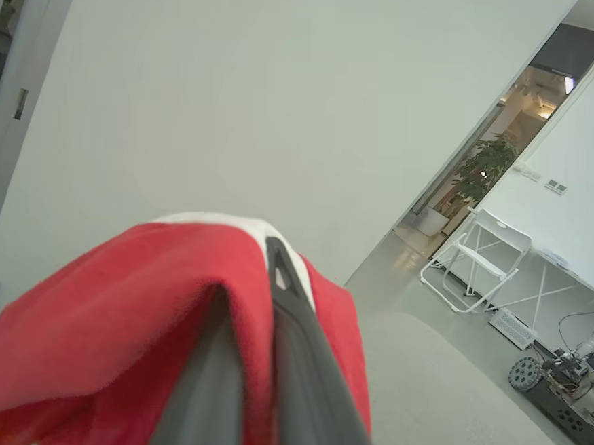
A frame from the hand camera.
How far away does the spot at (277, 207) sit from the point where this was shot? (Unit: m) 0.644 m
Which sits closer to the camera, the spot at (489, 199) or the spot at (152, 106), in this frame? The spot at (152, 106)
Along the viewing direction, how far away is the spot at (112, 206)? (Unit: m) 0.428 m
I'd like the distance from the camera to the spot at (168, 65). (Unit: m) 0.367 m
